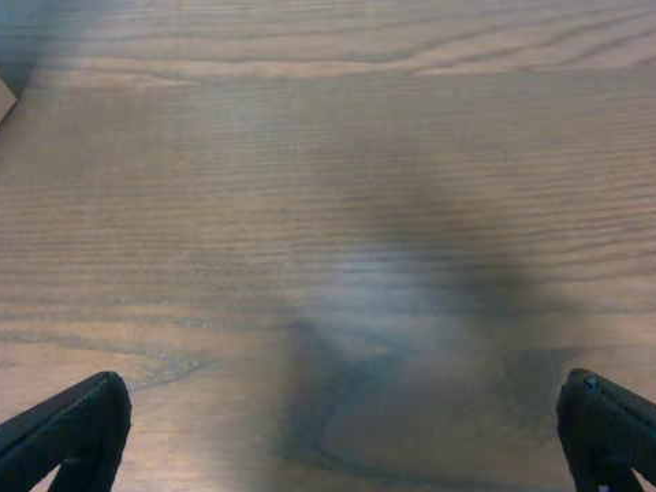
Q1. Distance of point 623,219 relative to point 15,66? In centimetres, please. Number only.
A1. 39

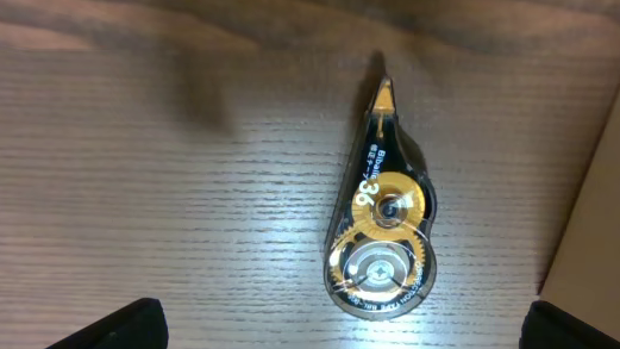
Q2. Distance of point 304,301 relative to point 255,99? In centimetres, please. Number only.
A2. 9

